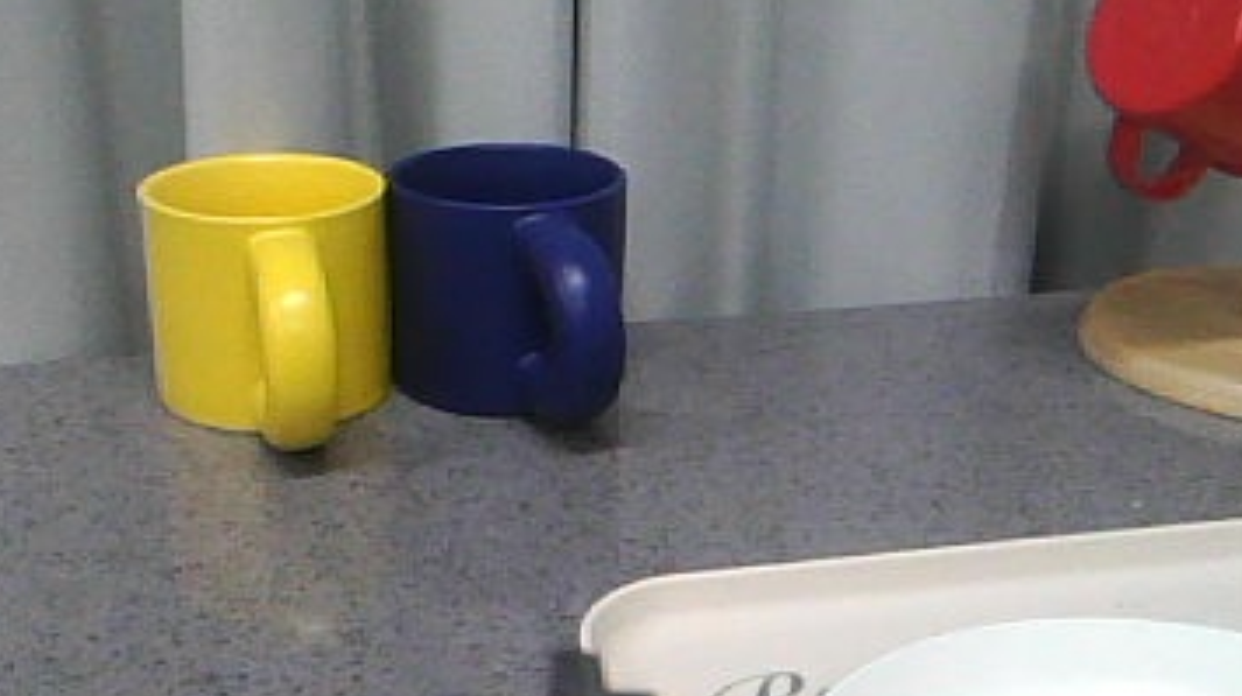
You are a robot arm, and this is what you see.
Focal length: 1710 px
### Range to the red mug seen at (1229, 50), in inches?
21.8 in

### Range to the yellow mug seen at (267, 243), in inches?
22.8 in

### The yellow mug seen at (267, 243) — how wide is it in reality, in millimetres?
83 mm

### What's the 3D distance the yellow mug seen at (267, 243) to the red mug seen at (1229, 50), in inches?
12.6 in

